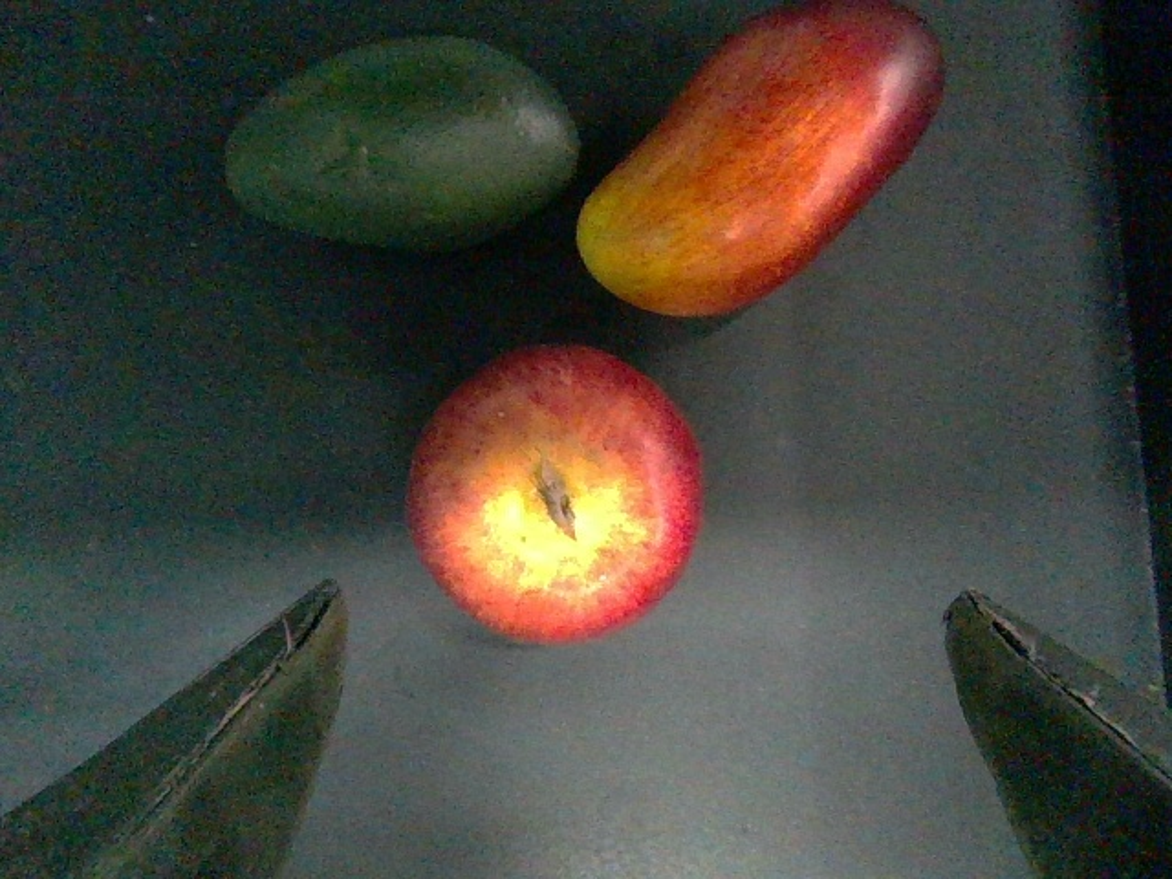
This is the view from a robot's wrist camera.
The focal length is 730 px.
Operator: Hey, how wide's the dark green oval fruit at pixel <401, 143>? Give it in m. Just the number.
Robot: 0.054
Operator: Please estimate the real-world length of the dark green oval fruit at pixel <401, 143>, taking its longest visible dimension. Give it in m. Just the number.
Robot: 0.097
Operator: Estimate how far from the lens the dark green oval fruit at pixel <401, 143> is. Give it in m. Just the number.
Robot: 0.190
Operator: hey which is further back, the oval red-orange fruit at pixel <760, 154> or the apple
Robot: oval red-orange fruit
Operator: How far are the dark green oval fruit at pixel <401, 143> and the apple at pixel <555, 495> from each other? Give it in m. Just the number.
Robot: 0.103
